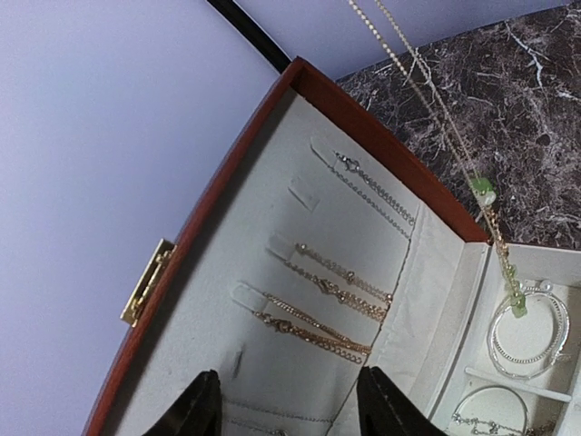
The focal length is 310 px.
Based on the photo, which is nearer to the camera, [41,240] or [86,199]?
[41,240]

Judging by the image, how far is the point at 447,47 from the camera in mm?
415

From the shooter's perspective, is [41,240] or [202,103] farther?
[202,103]

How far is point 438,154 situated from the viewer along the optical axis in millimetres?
327

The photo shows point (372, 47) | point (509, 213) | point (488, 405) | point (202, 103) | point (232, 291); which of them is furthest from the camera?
point (372, 47)

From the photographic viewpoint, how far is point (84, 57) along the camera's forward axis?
1.271ft

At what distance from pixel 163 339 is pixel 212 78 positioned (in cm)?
56.3

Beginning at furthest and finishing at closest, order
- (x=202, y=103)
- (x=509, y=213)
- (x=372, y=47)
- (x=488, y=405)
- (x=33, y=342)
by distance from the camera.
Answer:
(x=372, y=47), (x=202, y=103), (x=33, y=342), (x=509, y=213), (x=488, y=405)

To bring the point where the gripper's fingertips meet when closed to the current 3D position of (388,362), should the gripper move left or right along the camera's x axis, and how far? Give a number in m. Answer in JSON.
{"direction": "right", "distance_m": 0.058}

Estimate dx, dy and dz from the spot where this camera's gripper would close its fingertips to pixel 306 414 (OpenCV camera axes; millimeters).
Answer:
(10, 45, 45)

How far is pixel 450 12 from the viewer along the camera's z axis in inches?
17.17

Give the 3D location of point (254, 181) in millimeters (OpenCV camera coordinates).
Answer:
(-12, -16, 134)

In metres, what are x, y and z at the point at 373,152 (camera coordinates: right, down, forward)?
(0.050, -0.037, 0.163)

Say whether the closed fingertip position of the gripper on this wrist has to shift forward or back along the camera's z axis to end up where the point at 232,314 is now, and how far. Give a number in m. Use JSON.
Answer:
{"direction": "forward", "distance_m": 0.033}

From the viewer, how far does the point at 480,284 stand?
17.2 cm

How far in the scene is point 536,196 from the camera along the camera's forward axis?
21.8 centimetres

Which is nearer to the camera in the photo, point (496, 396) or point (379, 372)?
point (379, 372)

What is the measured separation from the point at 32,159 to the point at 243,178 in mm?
397

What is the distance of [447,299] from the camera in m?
0.183

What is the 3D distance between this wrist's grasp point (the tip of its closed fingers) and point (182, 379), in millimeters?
50

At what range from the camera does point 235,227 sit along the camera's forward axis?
0.421 feet

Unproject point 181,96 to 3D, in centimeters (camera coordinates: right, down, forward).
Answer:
(-18.3, -22.0, 51.3)

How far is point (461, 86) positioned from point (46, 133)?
1.931 ft

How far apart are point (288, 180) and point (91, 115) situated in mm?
417

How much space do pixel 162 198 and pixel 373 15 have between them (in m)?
0.530

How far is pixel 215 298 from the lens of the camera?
0.122 m

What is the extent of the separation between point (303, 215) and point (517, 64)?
1.291 feet
